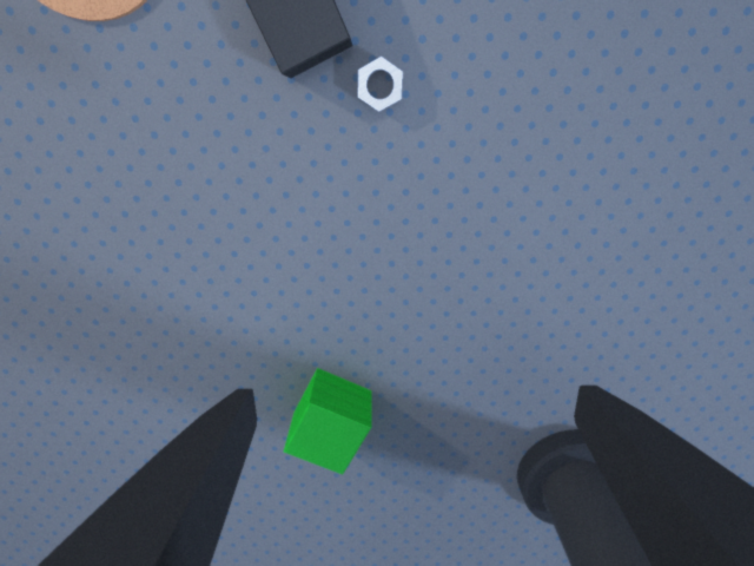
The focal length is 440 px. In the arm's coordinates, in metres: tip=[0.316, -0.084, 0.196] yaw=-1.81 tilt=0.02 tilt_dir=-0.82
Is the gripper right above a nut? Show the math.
Nut: at (391, 72)
Going straight down, the gripper lands at: (392, 243)
Gap right in the image ≈ -0.002 m
Gap up in the image ≈ 0.108 m
Image right, in the arm's axes = (cos(yaw), sin(yaw)) = (cos(-1.81), sin(-1.81)) = (-0.237, -0.972)
Image up, in the arm's axes = (-sin(yaw), cos(yaw)) = (0.972, -0.237)
Move = gap right * image right + gap up * image up = -0.002 * (-0.237, -0.972) + 0.108 * (0.972, -0.237) = (0.105, -0.024) m
Target = tip + move = (0.316, -0.084) + (0.105, -0.024) = (0.421, -0.108) m
Distance to move = sqrt(0.105^2 + (-0.024)^2) = 0.108 m
Lined up (within 0.02 m)? 0.108 >= 0.02, so no
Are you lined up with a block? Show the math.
Block: at (330, 422)
Going straight down, the gripper lands at: (392, 243)
Gap right in the image ≈ -0.046 m
Gap up in the image ≈ -0.115 m
Image right, in the arm's axes = (cos(yaw), sin(yaw)) = (cos(-1.81), sin(-1.81)) = (-0.237, -0.972)
Image up, in the arm's axes = (-sin(yaw), cos(yaw)) = (0.972, -0.237)
Move = gap right * image right + gap up * image up = -0.046 * (-0.237, -0.972) + (-0.115) * (0.972, -0.237) = (-0.101, 0.072) m
Target = tip + move = (0.316, -0.084) + (-0.101, 0.072) = (0.215, -0.012) m
Distance to move = sqrt((-0.101)^2 + 0.072^2) = 0.124 m
Lined up (within 0.02 m)? 0.124 >= 0.02, so no
